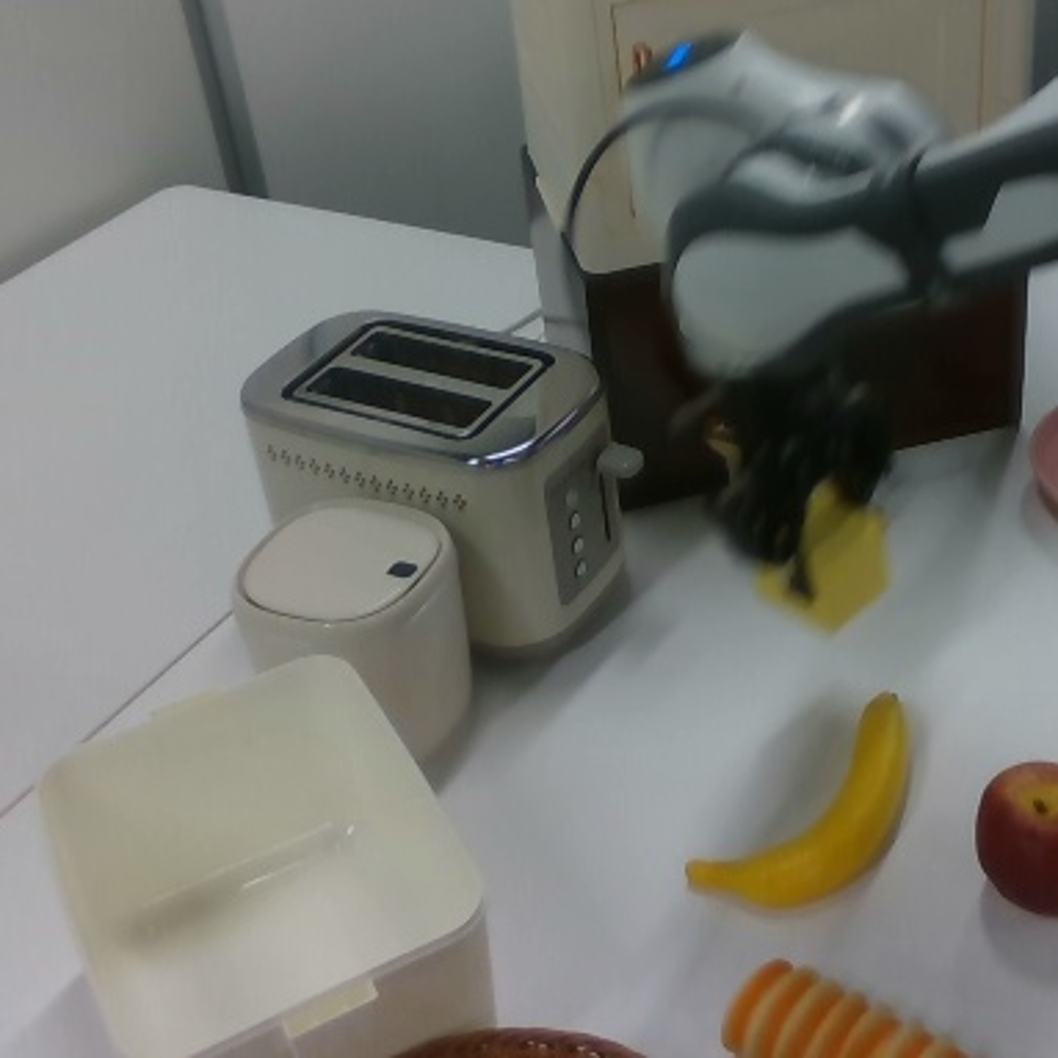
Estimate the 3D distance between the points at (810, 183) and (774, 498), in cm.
26.5
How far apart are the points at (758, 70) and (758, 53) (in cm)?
1.4
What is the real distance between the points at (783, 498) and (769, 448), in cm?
4.4
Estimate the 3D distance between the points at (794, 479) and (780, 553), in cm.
5.0
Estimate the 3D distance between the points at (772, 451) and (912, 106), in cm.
23.3
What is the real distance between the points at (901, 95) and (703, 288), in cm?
15.6
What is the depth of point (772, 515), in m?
1.011
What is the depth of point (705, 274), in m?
0.781
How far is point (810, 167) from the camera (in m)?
0.797
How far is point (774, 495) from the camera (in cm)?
99.5
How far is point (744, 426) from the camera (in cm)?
96.9
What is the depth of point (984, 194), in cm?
69.9
